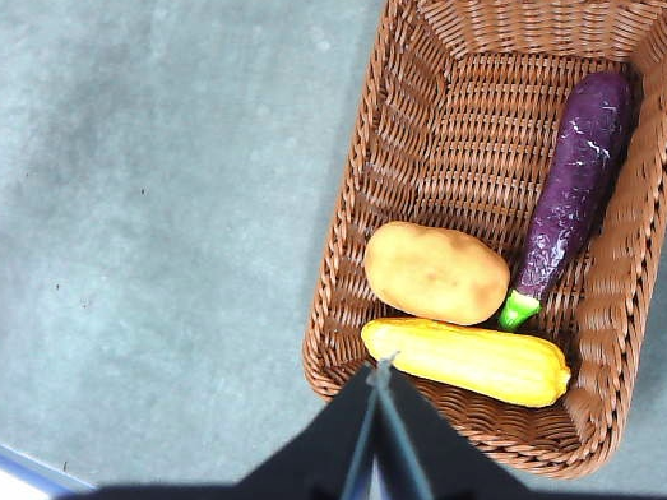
Which way should I push the eggplant to get it farther from the potato: left or right, from the camera's view? Return JSON.
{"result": "right"}
Does the right half of the photo contain more or less of the eggplant than the left half? Return JSON.
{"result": "more"}
After a horizontal flip (left swapped with right), which half of the image would the part of the basket at pixel x=509, y=205 be in, left or right? Return JSON.
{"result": "left"}
Which side edge of the frame is the corn cob farthest from: left or right? Return JSON.
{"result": "left"}
Pushing it toward the image centre, which direction does the potato go: right or left? Return JSON.
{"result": "left"}
